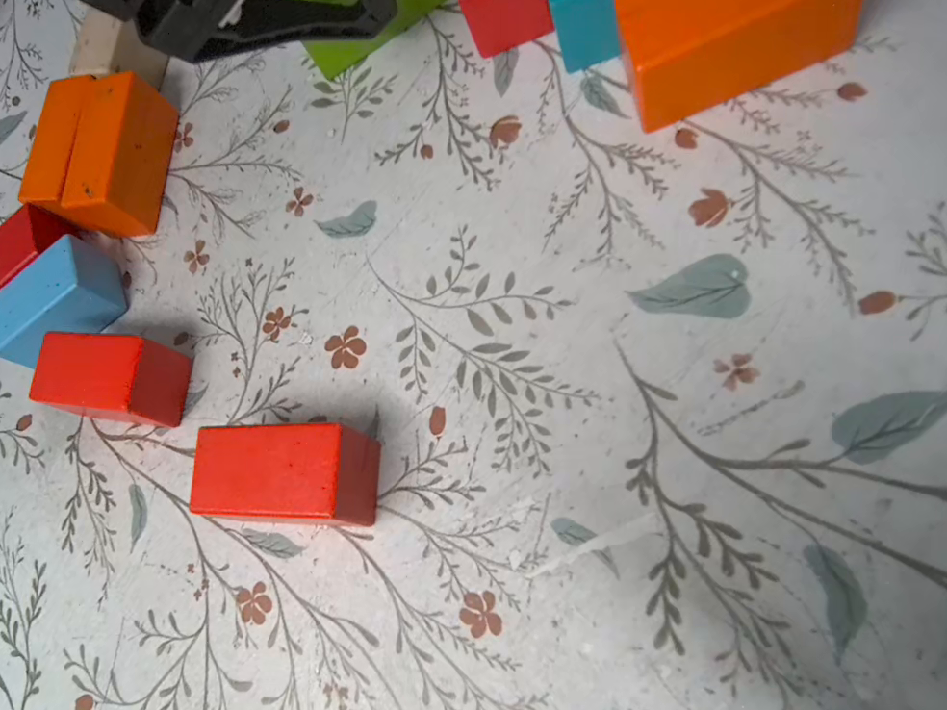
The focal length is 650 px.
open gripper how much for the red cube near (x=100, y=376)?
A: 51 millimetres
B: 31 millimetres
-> B
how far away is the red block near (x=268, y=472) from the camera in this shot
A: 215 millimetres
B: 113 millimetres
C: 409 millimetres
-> A
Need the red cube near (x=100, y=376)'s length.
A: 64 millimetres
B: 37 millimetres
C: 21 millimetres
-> A
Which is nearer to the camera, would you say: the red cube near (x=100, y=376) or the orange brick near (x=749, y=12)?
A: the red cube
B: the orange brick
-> B
